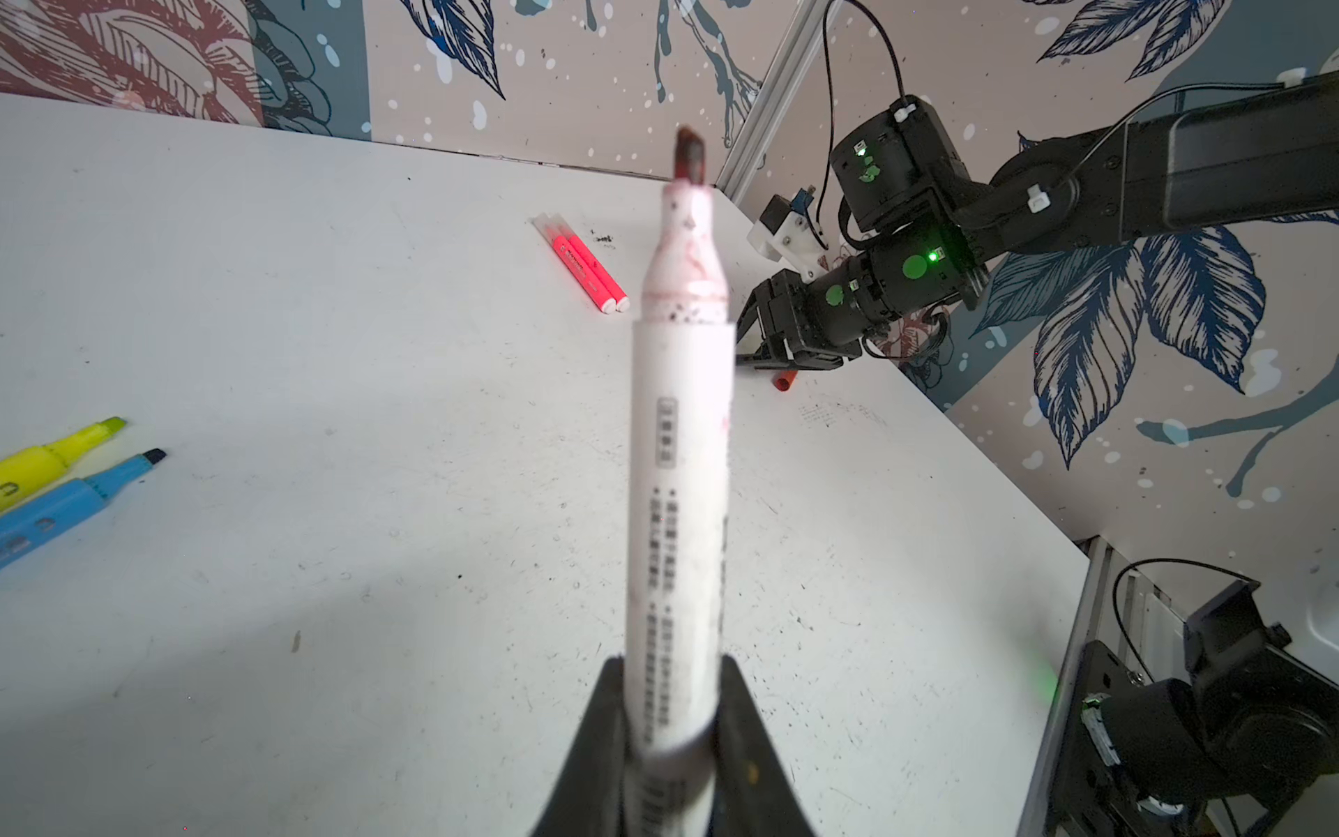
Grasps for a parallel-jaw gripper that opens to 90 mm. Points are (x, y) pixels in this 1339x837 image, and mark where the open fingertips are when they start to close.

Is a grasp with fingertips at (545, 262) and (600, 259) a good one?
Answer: Yes

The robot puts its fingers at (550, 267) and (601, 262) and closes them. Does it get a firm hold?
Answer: Yes

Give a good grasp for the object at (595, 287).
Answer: [[542, 262], [597, 252]]

